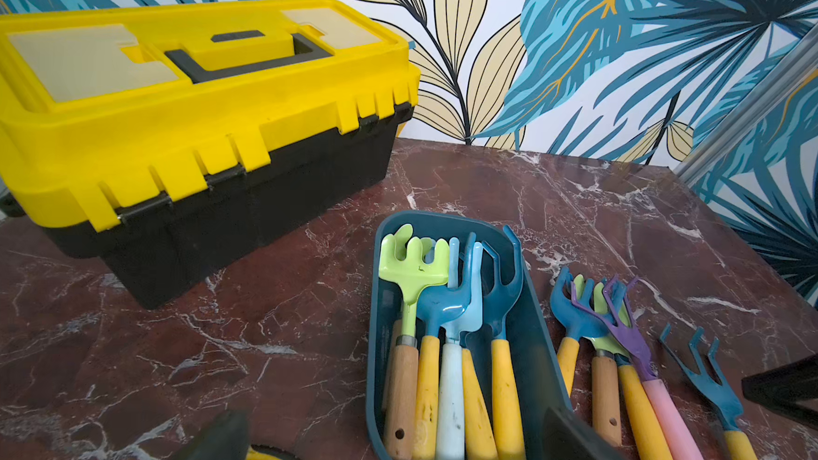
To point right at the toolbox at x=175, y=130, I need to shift 14.6 cm to the left and 5.8 cm up.
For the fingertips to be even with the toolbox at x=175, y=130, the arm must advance 15.6 cm.
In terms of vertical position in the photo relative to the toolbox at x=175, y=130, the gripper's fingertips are further down.
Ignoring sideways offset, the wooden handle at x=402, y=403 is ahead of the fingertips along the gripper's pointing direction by 10.3 cm.
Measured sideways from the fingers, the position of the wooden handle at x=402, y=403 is 0.6 cm to the right.
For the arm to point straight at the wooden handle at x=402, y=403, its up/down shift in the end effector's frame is 12.6 cm down.
